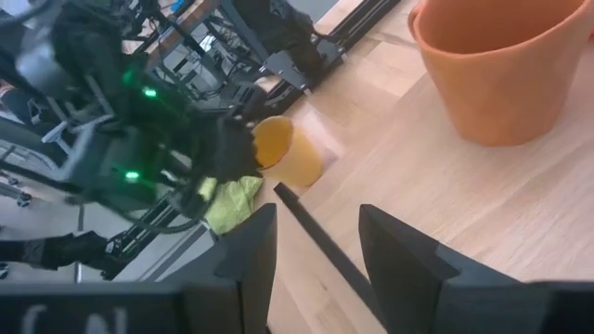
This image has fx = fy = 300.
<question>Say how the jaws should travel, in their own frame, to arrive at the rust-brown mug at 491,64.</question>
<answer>right by 0.092 m, up by 0.051 m, forward by 0.070 m</answer>
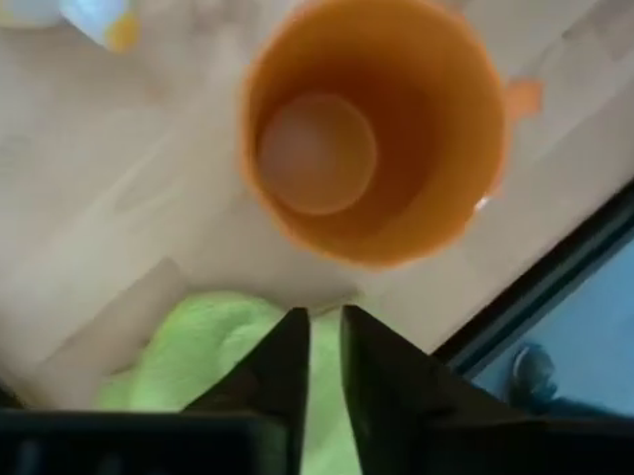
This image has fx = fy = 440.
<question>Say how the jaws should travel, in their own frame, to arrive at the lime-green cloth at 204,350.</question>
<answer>left by 0.045 m, down by 0.065 m, forward by 0.086 m</answer>
